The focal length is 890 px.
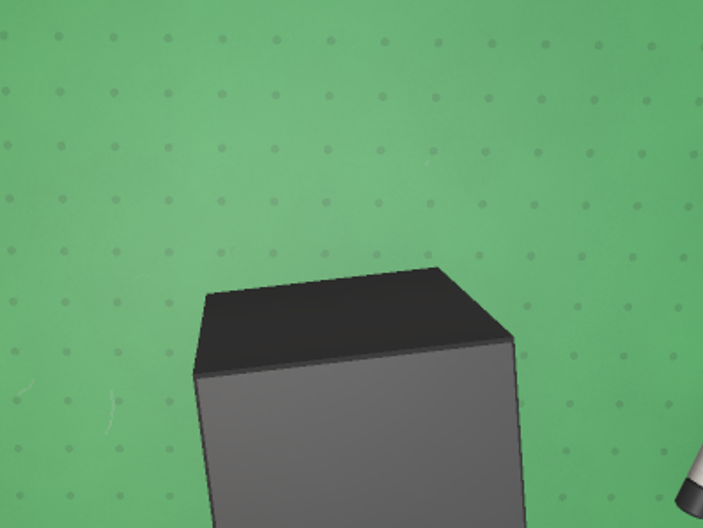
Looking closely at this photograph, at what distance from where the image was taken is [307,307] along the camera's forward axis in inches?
8.57

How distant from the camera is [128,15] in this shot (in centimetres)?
22.6

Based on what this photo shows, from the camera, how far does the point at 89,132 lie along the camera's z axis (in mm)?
231

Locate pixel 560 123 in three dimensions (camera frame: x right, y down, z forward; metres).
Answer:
(0.056, -0.038, 0.246)

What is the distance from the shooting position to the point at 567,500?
268mm

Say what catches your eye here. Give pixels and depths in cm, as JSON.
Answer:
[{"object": "box", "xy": [358, 473], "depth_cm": 18.2}]

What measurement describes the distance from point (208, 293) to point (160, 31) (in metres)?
0.071

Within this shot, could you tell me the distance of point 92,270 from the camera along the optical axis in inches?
9.36

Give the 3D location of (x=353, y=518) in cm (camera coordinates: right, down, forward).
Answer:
(0.0, 5.2, 18.3)

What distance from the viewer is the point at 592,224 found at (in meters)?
0.252

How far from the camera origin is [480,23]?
0.238 m

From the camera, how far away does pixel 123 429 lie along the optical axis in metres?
0.248
